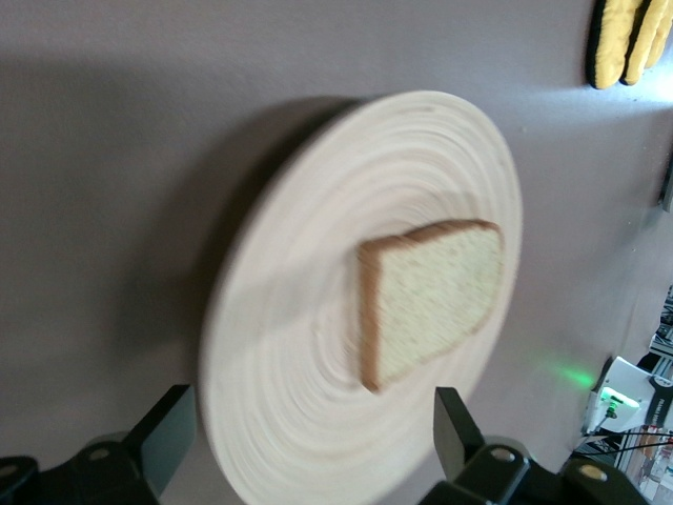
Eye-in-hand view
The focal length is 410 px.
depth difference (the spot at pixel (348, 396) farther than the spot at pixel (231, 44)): 11 cm
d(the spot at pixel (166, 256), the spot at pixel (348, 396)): 18 cm
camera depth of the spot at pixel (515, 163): 43 cm
